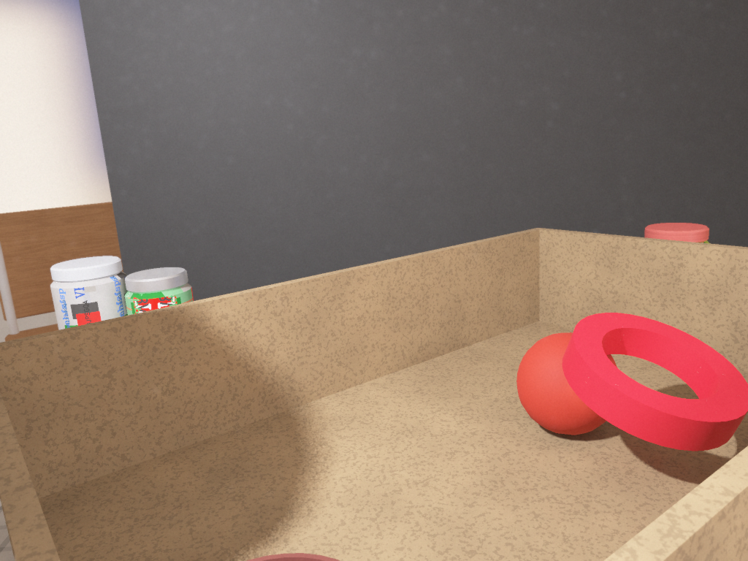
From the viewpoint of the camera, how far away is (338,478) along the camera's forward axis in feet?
1.410

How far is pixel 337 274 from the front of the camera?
55.7cm

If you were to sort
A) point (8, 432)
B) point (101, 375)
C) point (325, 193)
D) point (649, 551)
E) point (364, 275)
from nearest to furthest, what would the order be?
1. point (649, 551)
2. point (8, 432)
3. point (101, 375)
4. point (364, 275)
5. point (325, 193)

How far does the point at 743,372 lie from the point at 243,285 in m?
0.674

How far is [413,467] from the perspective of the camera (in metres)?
0.438

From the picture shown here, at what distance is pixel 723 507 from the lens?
0.610ft

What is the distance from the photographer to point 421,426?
49.9cm

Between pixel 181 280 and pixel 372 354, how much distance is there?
0.732 ft

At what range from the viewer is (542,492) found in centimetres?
39.6

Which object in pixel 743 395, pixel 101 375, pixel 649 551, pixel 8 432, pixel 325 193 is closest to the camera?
pixel 649 551

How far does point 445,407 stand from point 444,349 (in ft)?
0.442

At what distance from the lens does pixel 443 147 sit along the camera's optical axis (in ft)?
2.974

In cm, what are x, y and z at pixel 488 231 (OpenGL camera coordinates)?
(18.1, 7.8, -94.0)

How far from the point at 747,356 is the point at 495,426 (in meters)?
0.267

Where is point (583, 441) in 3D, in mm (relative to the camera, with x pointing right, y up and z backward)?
(161, -124, -458)

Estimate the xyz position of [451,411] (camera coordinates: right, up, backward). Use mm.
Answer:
(68, -115, -522)

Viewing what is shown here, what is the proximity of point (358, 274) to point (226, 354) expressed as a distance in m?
0.147

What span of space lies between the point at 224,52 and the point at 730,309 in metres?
0.721

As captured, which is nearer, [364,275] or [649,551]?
[649,551]

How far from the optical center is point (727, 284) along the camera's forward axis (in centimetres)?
56.3

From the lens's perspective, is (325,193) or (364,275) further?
(325,193)

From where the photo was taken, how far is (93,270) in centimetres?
62.2

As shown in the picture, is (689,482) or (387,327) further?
(387,327)
